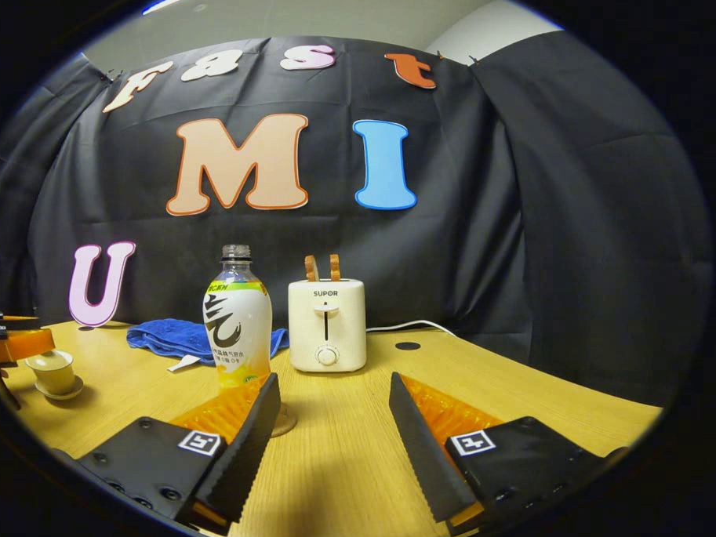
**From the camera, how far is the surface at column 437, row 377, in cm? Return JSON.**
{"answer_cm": 35.1}

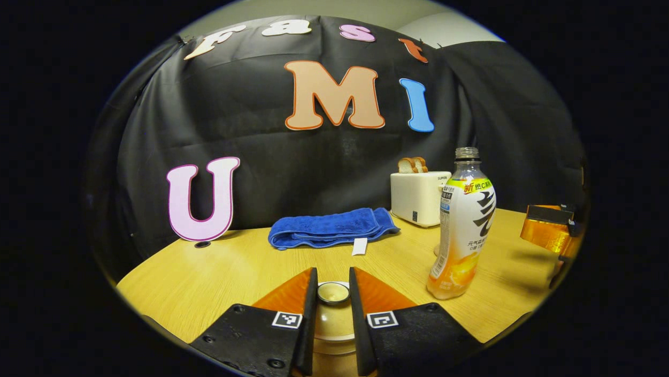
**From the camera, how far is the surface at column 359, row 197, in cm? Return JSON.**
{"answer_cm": 62.2}

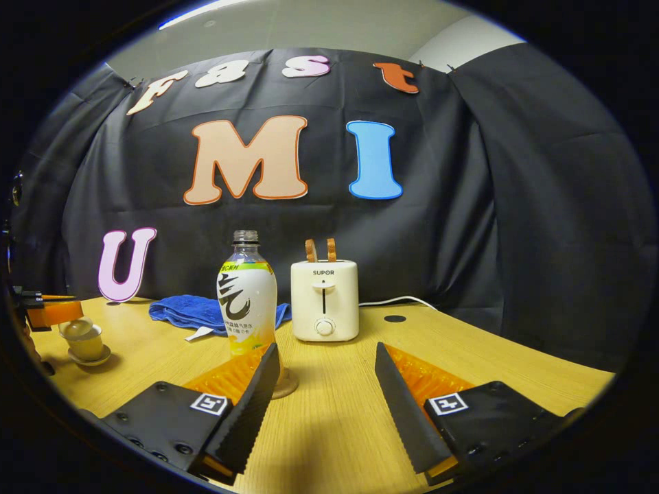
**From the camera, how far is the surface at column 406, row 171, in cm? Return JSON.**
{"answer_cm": 62.0}

